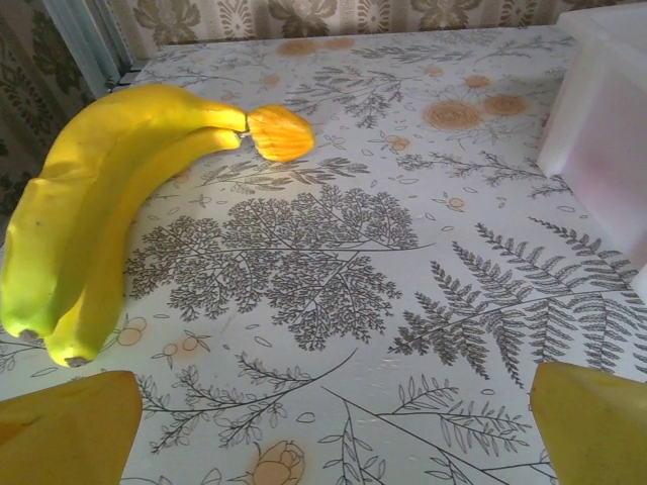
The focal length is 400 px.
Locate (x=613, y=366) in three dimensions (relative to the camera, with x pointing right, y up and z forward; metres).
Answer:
(0.115, -0.049, 0.156)

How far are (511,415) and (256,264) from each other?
133 millimetres

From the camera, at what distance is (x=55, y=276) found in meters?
0.15

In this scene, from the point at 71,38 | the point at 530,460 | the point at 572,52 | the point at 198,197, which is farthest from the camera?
the point at 71,38

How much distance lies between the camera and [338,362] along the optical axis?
0.545 feet

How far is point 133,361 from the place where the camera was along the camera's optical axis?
0.568ft

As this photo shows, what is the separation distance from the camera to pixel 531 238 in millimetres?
203

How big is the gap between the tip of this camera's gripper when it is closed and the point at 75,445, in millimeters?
53

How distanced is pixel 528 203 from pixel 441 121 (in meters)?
0.09

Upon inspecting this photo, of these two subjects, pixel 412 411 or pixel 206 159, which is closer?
pixel 412 411

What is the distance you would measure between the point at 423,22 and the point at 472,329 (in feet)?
1.14

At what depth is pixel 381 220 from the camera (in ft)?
0.72

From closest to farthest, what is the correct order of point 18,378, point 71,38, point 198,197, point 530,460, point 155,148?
point 530,460
point 18,378
point 155,148
point 198,197
point 71,38

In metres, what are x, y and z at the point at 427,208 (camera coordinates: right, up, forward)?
(0.057, 0.020, 0.223)

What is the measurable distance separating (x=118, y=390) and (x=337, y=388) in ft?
0.30

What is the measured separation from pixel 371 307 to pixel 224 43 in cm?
34.6

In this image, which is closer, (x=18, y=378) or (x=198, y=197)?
(x=18, y=378)

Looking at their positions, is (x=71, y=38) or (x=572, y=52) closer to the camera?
(x=572, y=52)

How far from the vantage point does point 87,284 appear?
0.543 ft

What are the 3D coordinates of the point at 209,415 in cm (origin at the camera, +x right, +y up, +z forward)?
(-4.6, -6.8, 15.5)

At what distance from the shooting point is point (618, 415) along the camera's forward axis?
0.07 metres

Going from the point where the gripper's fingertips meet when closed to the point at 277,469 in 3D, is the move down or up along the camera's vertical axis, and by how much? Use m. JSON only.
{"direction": "down", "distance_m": 0.047}

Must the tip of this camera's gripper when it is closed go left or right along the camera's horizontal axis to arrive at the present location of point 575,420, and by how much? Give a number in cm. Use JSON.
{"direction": "right", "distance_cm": 4.8}

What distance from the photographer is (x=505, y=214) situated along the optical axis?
0.707 feet

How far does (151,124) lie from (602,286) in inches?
9.38

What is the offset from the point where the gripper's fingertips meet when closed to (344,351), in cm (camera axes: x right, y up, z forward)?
(0.6, -1.2, 7.6)

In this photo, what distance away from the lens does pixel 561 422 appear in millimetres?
83
